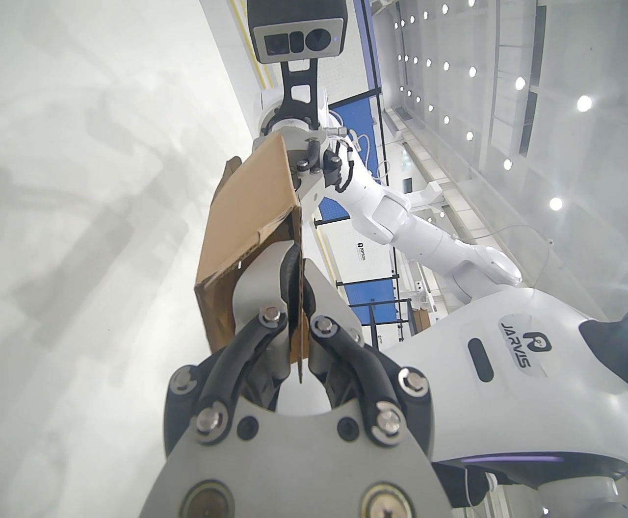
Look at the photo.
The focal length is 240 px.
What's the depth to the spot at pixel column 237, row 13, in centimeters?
209.6 cm from the camera.
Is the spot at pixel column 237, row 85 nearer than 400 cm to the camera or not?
yes
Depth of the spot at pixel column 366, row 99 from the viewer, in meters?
Somewhere near 2.361 m.
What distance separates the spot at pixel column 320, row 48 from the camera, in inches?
6.5 in from the camera.
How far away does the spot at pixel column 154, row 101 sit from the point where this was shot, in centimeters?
Estimated at 31.5 cm.
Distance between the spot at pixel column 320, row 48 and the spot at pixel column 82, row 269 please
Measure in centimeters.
Roughly 27.5 cm in a straight line.
